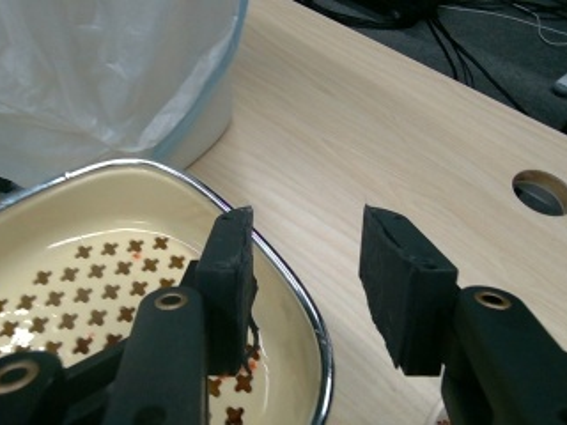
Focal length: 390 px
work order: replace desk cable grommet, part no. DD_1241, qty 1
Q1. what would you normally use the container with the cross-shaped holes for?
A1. it's normally used for draining or rinsing things, since liquid can run out through the holes.

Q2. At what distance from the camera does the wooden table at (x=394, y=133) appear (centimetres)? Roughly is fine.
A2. 36 centimetres.

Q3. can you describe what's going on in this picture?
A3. a black two-fingered gripper is held open over a light wood-look table. on the left there's a cream basin with a shiny metallic rim and cross-shaped holes, and behind it a bin with a white plastic liner. some dark cables are on the floor past the table's edge.

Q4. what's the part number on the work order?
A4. DD_1241

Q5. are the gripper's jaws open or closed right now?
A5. open, with nothing between them

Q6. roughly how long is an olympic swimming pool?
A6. 50 metres

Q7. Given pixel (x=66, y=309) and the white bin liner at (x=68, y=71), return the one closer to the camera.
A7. Pixel (x=66, y=309) is closest.

